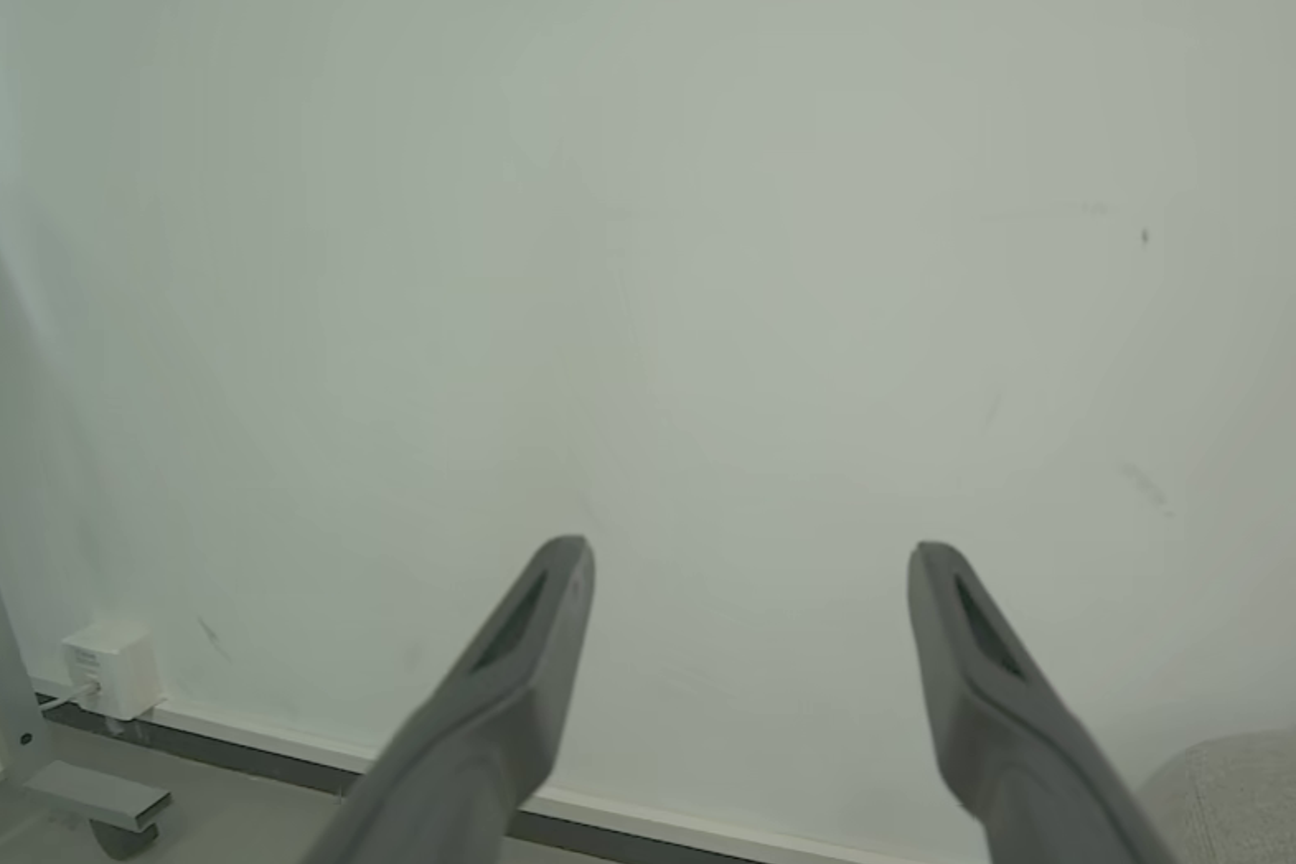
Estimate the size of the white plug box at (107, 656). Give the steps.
Actual size ~ 11.5 cm
Opposite edges: (99, 622), (124, 719)
Size in pixels = sqrt((124 - 99)**2 + (719 - 622)**2) = 100 px
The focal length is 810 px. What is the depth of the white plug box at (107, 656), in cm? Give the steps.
Depth = focal length * actual size / size in pixels = 810 * 11.5 / 100 = 93.2 cm
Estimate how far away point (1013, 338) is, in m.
0.548
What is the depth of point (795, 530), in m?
0.642
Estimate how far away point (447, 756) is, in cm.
7.6
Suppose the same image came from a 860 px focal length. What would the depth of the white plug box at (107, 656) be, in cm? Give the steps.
Depth = focal length * actual size / size in pixels = 860 * 11.5 / 100 = 98.9 cm
